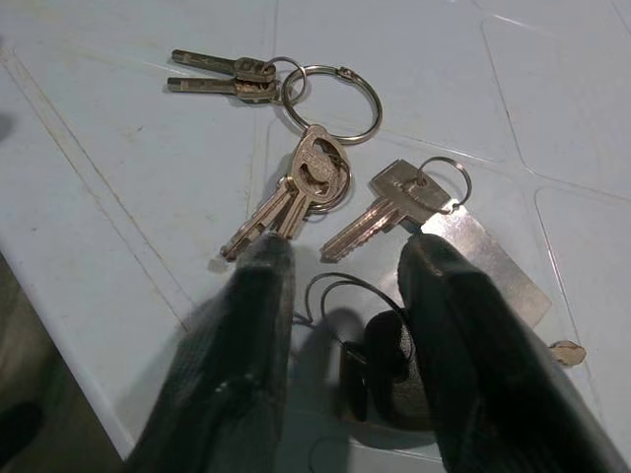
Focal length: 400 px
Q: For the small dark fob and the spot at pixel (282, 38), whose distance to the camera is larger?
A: The spot at pixel (282, 38) is the farther one.
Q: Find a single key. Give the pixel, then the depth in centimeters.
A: (380, 211), 13.9 centimeters
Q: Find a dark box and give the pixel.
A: The camera can't see the dark box from here.
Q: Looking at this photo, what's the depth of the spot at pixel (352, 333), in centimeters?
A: The camera is 11.9 centimeters from the spot at pixel (352, 333).
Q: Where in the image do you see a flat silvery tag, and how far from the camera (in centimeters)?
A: (488, 260), 13.9 centimeters
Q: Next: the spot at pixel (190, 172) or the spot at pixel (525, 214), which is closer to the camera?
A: That would be the spot at pixel (190, 172).
